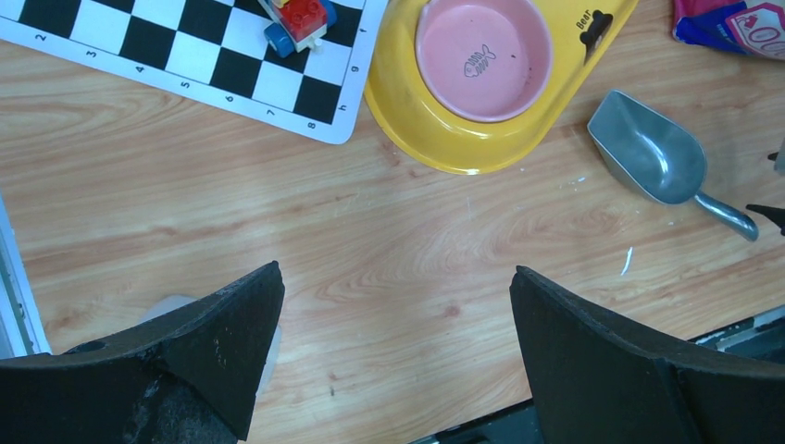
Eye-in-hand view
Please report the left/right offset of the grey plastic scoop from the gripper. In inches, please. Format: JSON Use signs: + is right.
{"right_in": 11.0}
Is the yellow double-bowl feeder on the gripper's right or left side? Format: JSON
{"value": "right"}
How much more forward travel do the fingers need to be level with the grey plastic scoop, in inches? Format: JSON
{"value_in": 10.2}
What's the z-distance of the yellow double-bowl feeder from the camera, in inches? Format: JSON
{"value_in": 13.9}
